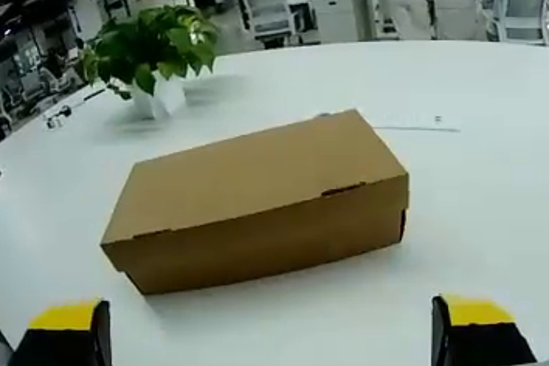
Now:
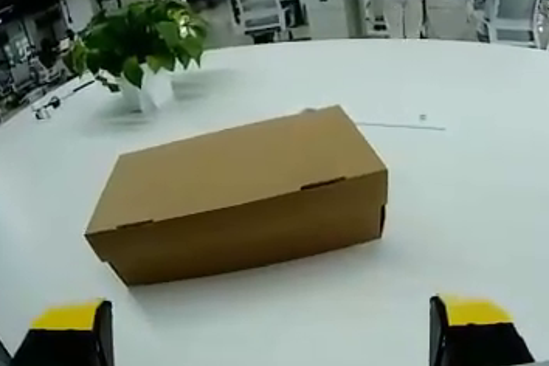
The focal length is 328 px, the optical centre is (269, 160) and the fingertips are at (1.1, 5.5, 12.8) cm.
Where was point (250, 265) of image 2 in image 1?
[267, 274]
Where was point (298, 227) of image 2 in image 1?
[316, 233]
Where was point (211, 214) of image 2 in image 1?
[229, 223]
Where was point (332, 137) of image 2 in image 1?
[350, 141]
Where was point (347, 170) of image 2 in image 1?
[367, 174]
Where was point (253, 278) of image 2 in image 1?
[270, 286]
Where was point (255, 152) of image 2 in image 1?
[272, 159]
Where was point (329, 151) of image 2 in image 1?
[347, 156]
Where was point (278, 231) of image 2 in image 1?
[297, 239]
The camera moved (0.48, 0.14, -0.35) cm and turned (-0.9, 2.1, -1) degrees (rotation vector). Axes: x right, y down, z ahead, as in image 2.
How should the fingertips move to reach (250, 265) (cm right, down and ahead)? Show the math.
In image 1: (267, 274)
Lens distortion: small
With the camera's turn undone = (267, 274) rotated by (0.9, -2.1, 1) degrees = (253, 268)
Disparity in x = 253 − 250 = 3 px, too small to triangulate
Depth by eye ≈ 32.7 cm
Right of the camera ≈ -2.0 cm
Down from the camera ≈ 10.9 cm
From the fingertips = (right, down, depth) − fingertips = (-2.0, 10.9, 32.7) − (1.1, 5.5, 12.8) = (-3.1, 5.4, 19.9) cm
Between the fingers? no
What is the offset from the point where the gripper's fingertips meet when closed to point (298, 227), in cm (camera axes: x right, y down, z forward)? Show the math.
In image 1: (316, 233)
Lens distortion: small
With the camera's turn undone = (316, 233) rotated by (0.9, -2.1, 1) degrees = (302, 228)
Disparity in x = 302 − 298 = 4 px, too small to triangulate
Depth by eye ≈ 30.2 cm
Right of the camera = (x − centre x) × depth / focal length = (298 − 269) × 30.2 / 328 = 2.7 cm
Down from the camera = (y − centre y) × depth / focal length = (227 − 160) × 30.2 / 328 = 6.2 cm
From the fingertips = (right, down, depth) − fingertips = (2.7, 6.2, 30.2) − (1.1, 5.5, 12.8) = (1.6, 0.7, 17.4) cm
Between the fingers? no
